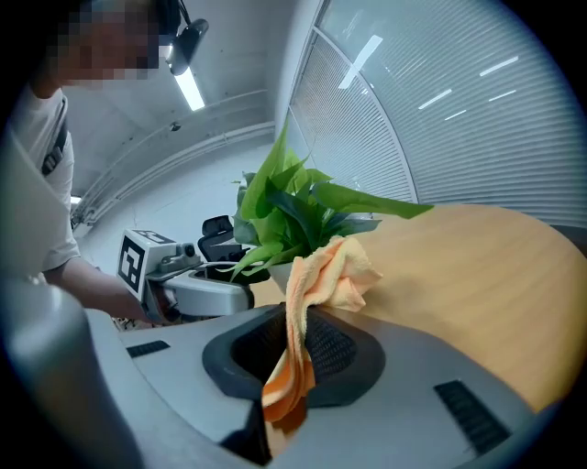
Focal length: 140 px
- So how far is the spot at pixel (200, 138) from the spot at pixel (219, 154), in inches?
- Close to 21.9 inches.
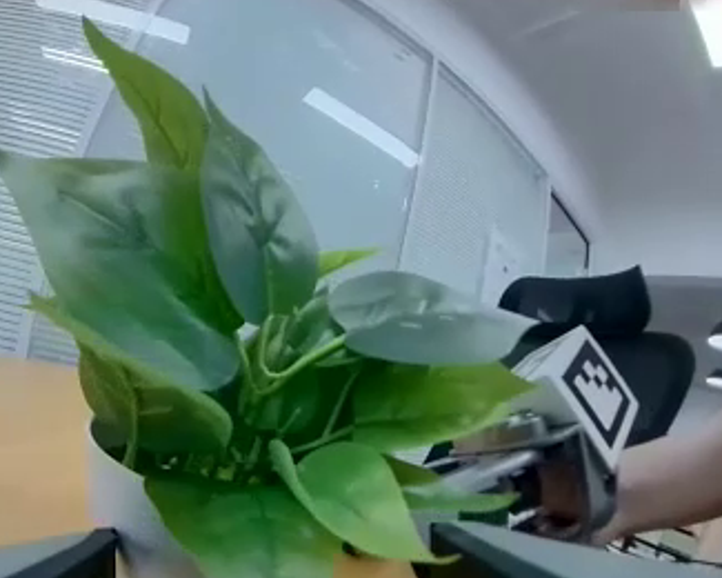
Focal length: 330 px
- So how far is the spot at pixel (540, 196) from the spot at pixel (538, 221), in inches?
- Close to 7.1 inches.
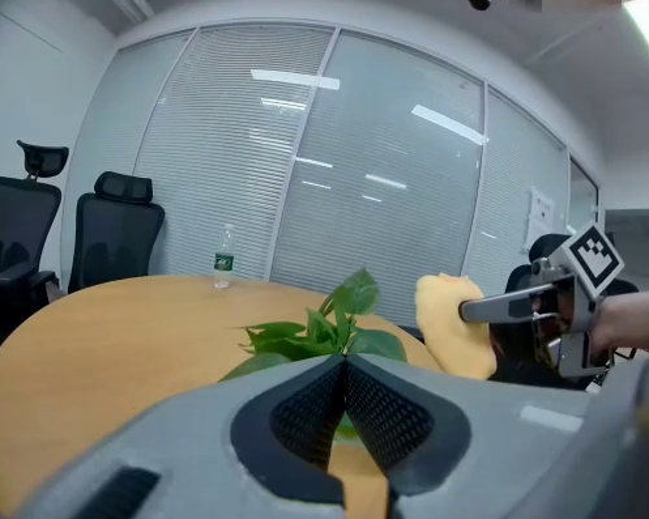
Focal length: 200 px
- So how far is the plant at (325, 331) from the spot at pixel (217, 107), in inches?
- Close to 53.9 inches.
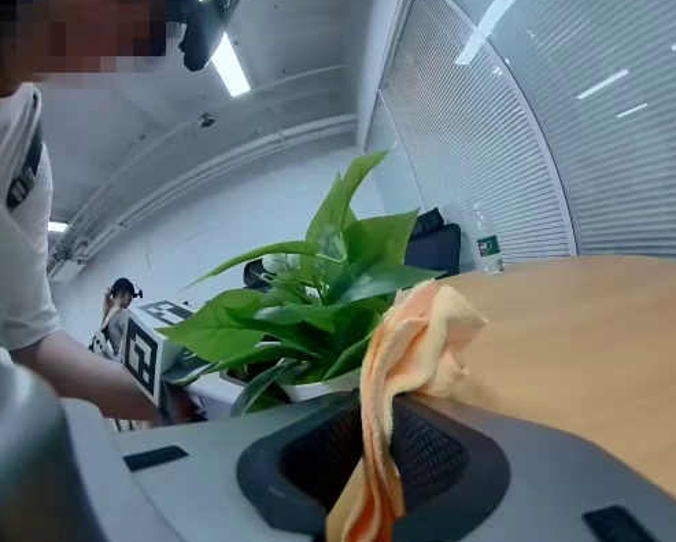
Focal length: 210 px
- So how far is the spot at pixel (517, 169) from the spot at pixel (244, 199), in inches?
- Close to 123.2 inches.
